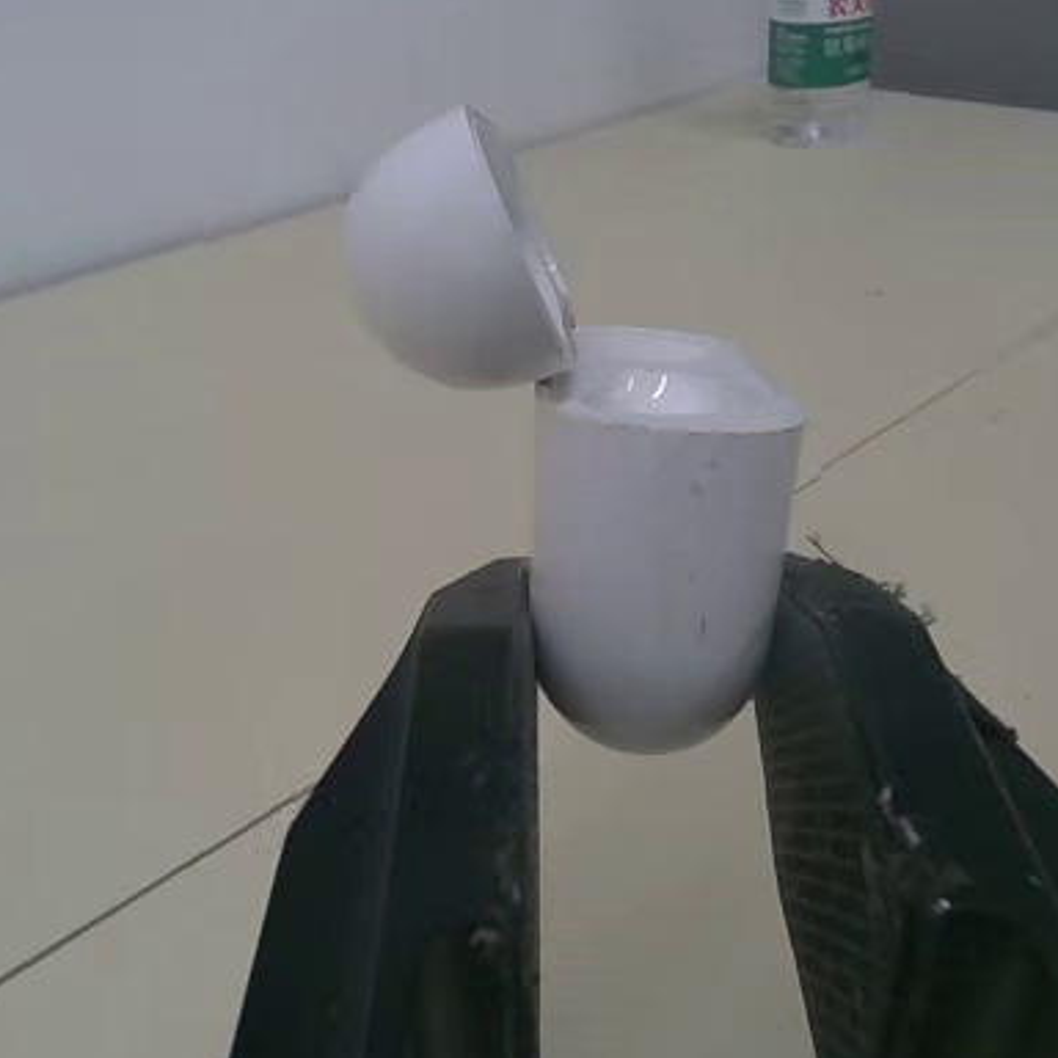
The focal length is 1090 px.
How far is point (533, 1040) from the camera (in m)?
0.067
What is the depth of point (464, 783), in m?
0.066
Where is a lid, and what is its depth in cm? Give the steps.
Position in the image: (455, 279)
Opposite edges: (399, 144), (497, 383)
Size in the image = sqrt((497 - 399)^2 + (383 - 144)^2) = 258 px
True size ≈ 1.9 cm
Depth = focal length * true size / size in the image = 1090 * 1.9 / 258 = 8.0 cm
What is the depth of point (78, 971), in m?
0.212
